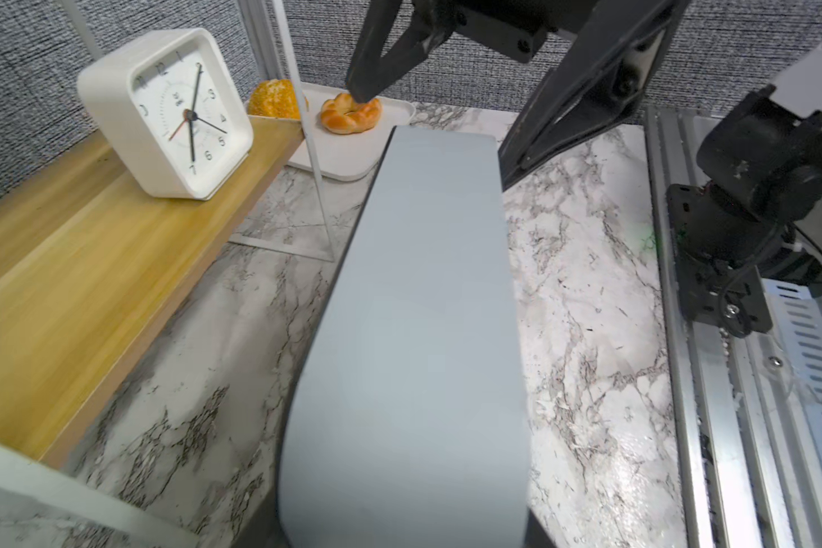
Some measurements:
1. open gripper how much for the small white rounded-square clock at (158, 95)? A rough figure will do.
roughly 4 inches
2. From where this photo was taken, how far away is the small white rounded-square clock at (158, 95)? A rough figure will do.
roughly 9 inches
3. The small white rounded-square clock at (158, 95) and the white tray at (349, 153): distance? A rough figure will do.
roughly 14 inches
